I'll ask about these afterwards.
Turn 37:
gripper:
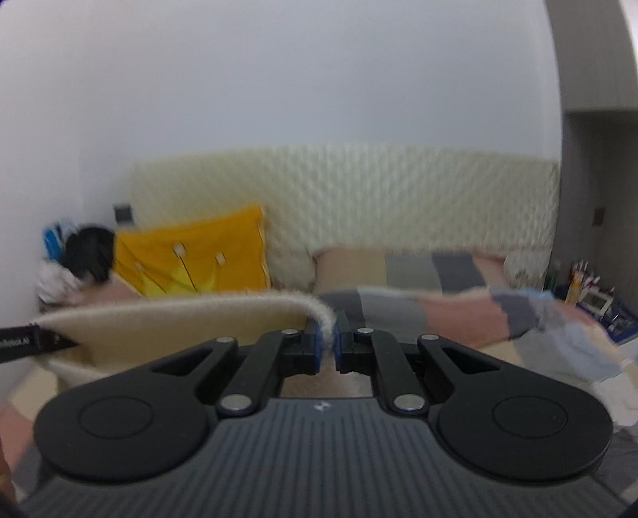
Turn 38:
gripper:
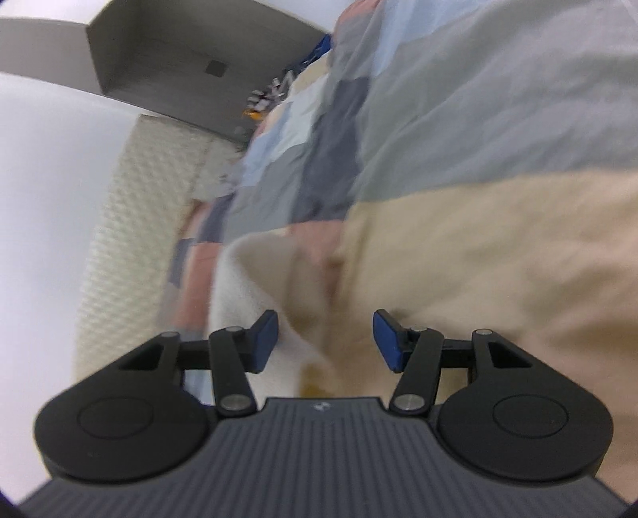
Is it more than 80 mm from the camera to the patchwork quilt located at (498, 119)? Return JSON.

{"result": true}

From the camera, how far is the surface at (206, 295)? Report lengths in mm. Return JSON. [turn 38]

{"result_mm": 724}

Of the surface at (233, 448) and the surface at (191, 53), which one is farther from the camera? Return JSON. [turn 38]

{"result": "surface at (191, 53)"}

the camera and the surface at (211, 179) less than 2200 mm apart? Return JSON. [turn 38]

{"result": true}

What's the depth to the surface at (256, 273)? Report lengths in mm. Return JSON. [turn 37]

{"result_mm": 970}

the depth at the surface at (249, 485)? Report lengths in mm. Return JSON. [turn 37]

{"result_mm": 35}

